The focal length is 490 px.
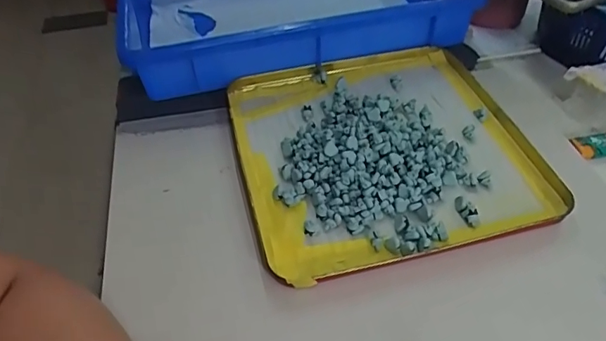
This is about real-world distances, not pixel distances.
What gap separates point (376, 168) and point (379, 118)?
0.059m

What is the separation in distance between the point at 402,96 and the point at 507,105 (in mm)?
99

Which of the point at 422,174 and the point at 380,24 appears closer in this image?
the point at 422,174

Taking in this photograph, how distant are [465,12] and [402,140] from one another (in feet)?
0.619

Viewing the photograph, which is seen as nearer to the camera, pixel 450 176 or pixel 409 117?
pixel 450 176

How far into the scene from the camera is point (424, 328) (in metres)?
0.311

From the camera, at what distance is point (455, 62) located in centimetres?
50.4

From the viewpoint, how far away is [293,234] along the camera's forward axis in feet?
1.187

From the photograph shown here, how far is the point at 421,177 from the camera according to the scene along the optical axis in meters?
0.387

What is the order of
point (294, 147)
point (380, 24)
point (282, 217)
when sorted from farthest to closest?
point (380, 24) > point (294, 147) > point (282, 217)

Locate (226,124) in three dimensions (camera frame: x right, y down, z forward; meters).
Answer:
(-0.075, -0.046, 0.481)

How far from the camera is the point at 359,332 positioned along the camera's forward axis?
312 mm

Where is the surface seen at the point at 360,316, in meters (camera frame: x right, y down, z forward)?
(0.037, 0.096, 0.319)

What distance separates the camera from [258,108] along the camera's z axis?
0.482 m

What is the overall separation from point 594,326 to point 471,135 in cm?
18.3

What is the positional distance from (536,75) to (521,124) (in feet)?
0.337

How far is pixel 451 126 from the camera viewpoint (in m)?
0.438

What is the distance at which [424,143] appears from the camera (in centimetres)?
42.3

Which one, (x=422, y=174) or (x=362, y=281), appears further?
(x=422, y=174)

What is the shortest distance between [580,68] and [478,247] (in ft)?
0.756

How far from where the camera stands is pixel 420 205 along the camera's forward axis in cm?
37.5

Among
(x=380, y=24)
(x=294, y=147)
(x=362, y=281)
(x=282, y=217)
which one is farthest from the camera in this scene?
(x=380, y=24)

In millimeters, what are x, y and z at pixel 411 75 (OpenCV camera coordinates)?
(113, -99, 508)
